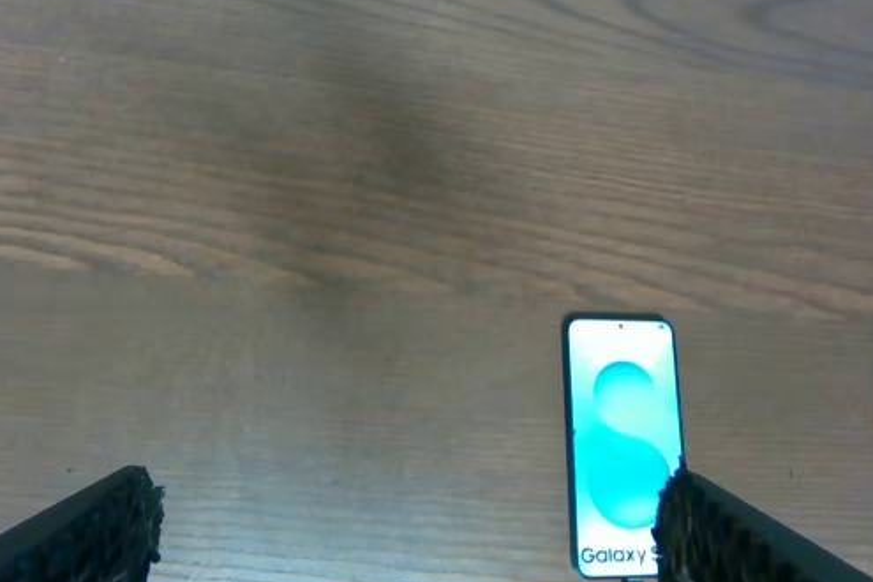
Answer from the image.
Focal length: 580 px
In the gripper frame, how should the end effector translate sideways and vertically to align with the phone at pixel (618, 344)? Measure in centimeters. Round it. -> 13 right, 12 down
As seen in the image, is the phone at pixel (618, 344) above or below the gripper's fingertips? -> above
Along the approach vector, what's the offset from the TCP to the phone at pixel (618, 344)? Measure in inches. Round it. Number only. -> 10
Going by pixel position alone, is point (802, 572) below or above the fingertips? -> below
